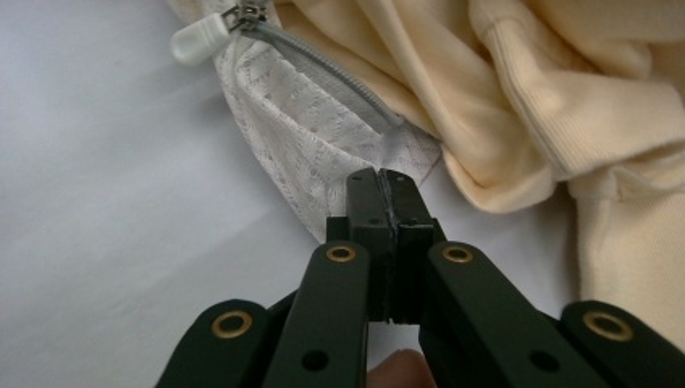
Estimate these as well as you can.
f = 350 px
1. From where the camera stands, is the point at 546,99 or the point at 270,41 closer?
The point at 270,41.
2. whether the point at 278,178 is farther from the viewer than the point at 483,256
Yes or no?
Yes.
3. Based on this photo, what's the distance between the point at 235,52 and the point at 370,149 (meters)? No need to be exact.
0.06 m.
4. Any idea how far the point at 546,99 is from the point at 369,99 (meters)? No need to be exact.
0.07 m.
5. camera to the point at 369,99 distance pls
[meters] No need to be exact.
0.12 m.
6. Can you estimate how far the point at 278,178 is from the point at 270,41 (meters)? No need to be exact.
0.05 m.
